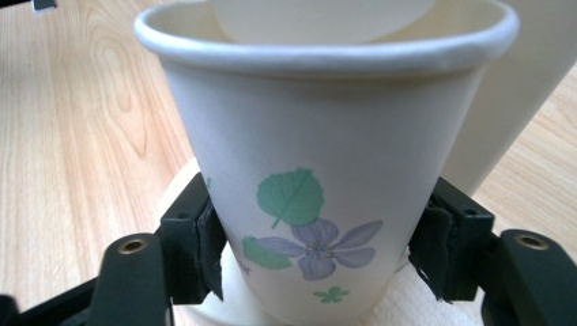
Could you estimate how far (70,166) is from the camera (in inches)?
6.77

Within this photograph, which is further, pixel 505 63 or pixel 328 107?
pixel 505 63

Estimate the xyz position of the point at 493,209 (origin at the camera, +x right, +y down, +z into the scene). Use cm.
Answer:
(9.8, 2.3, 14.1)

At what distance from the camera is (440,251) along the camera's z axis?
0.075 metres

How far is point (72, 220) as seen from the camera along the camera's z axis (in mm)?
148

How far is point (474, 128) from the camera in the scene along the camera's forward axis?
92mm

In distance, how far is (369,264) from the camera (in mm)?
70

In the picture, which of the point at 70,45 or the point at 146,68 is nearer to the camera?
the point at 146,68

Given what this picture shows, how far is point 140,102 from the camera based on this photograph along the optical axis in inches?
8.15

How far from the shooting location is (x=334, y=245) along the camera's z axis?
62 millimetres

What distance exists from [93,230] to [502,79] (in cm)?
17.6

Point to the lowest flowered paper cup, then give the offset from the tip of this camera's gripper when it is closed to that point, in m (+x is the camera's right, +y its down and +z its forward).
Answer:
(320, 156), offset (-0.004, -0.007, -0.066)

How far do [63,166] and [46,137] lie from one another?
3.4cm

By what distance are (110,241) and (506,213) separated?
0.188 m

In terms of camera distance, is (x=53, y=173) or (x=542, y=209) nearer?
(x=542, y=209)

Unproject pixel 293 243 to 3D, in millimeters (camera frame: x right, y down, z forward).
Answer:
(1, 17, 62)

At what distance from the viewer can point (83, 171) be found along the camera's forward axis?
0.169 meters

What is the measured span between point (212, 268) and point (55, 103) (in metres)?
0.212
